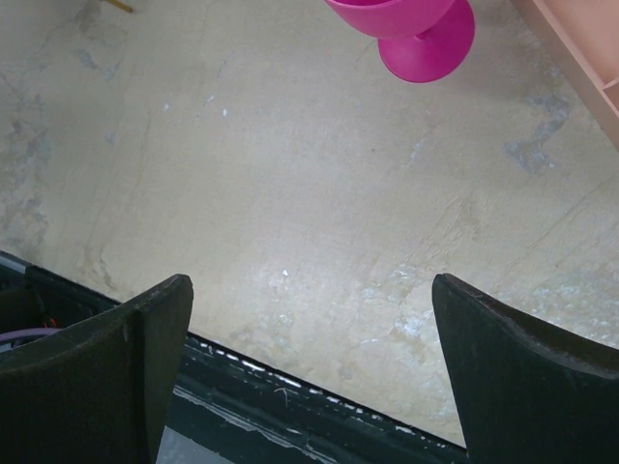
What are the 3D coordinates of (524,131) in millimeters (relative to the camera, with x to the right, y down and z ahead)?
(162, -75, 312)

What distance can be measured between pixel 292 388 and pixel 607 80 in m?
0.355

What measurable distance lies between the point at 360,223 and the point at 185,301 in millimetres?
244

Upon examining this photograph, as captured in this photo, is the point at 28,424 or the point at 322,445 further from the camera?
the point at 322,445

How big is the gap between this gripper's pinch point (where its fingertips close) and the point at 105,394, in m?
0.077

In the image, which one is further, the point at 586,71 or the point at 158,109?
the point at 158,109

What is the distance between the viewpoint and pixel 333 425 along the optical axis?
0.389m

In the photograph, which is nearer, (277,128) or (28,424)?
(28,424)

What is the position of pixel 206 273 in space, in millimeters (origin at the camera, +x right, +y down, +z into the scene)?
(-106, 42, 434)

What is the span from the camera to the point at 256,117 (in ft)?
1.300

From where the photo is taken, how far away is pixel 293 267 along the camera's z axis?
396 mm

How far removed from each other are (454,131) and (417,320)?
0.158 metres

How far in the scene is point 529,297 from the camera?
0.320 m

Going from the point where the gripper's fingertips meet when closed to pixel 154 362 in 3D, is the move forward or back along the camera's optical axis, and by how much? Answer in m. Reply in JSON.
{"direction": "back", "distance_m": 0.036}

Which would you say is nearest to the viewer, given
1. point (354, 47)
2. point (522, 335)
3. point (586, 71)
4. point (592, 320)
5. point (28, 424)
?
point (28, 424)

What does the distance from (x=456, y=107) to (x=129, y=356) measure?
1.005 ft

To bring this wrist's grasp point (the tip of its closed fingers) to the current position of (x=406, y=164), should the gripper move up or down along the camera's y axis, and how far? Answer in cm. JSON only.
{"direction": "up", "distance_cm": 7.3}

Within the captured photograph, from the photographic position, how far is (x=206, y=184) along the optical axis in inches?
16.69

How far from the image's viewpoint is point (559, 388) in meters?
0.072

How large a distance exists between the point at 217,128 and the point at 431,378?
0.305 m

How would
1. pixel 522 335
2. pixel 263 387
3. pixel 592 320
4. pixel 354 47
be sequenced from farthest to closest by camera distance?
pixel 263 387 > pixel 354 47 > pixel 592 320 > pixel 522 335

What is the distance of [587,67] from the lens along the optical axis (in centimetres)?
25.8

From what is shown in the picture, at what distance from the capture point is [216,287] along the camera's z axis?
0.431m

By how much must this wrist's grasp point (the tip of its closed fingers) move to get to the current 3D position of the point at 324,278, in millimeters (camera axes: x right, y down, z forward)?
(13, 25, 235)

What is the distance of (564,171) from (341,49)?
203 millimetres

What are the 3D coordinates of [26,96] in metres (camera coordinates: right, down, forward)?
(-0.343, -0.165, 0.512)

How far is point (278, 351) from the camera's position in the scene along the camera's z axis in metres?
0.410
